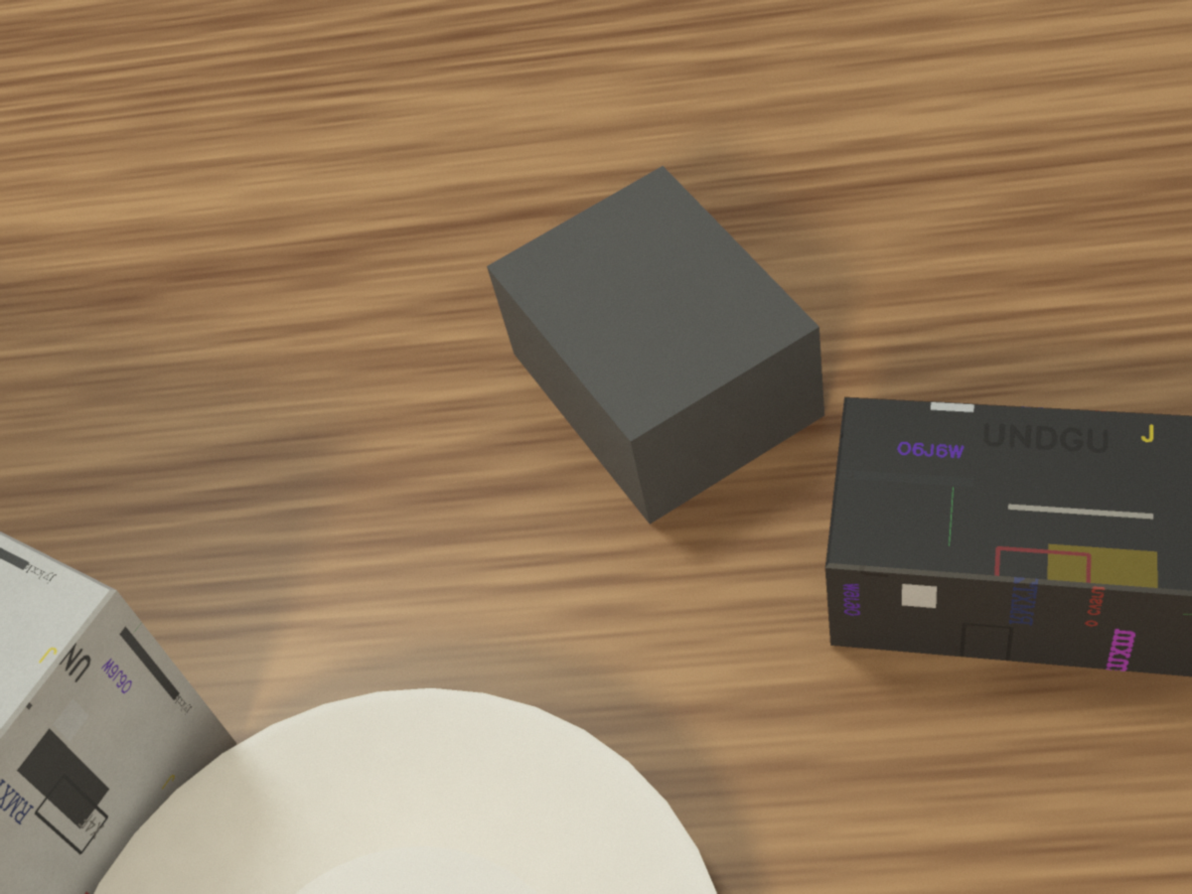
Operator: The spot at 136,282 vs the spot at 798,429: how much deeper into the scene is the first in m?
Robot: 0.064
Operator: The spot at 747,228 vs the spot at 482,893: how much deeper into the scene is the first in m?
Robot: 0.100
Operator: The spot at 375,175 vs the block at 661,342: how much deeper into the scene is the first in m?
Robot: 0.097
